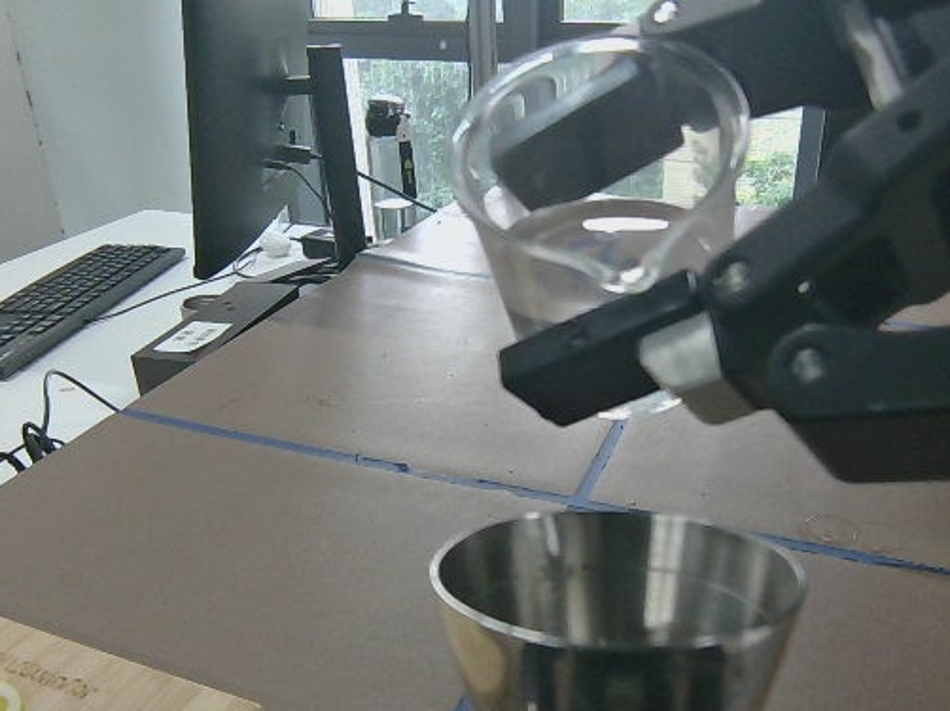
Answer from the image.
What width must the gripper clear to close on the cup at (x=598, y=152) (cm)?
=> 5.2
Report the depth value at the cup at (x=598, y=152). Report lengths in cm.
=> 16.6
